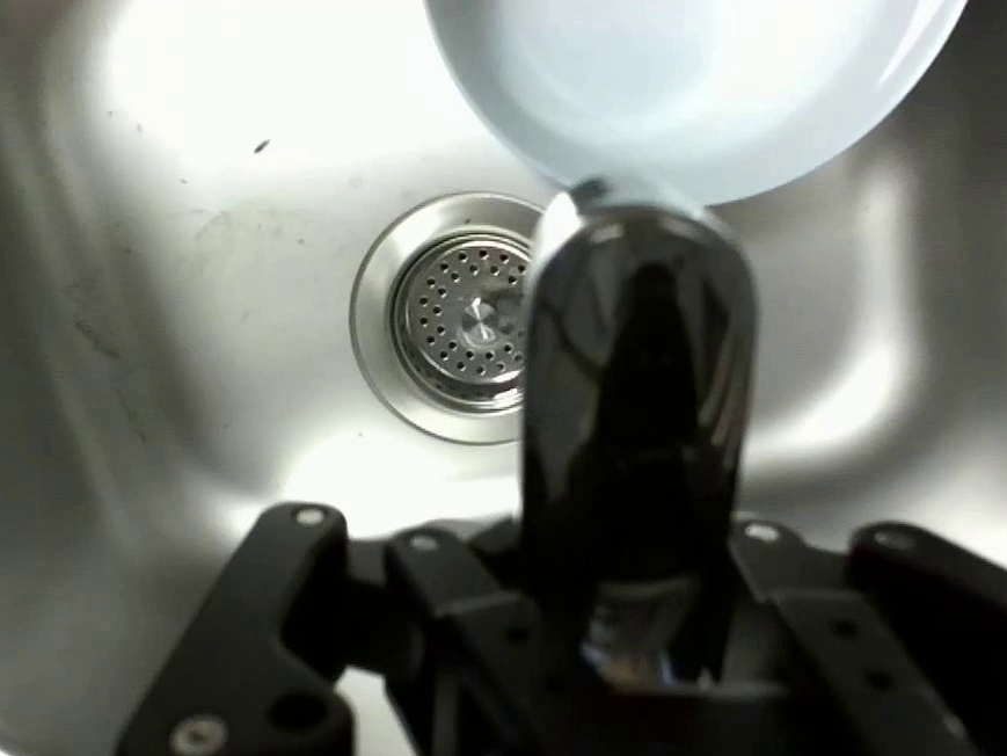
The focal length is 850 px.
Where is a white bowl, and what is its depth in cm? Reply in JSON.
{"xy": [703, 104], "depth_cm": 33.8}
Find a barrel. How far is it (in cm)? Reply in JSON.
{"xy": [640, 325], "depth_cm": 11.5}
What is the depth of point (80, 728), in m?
0.326
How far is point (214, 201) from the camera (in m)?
0.379
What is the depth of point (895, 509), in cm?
35.8
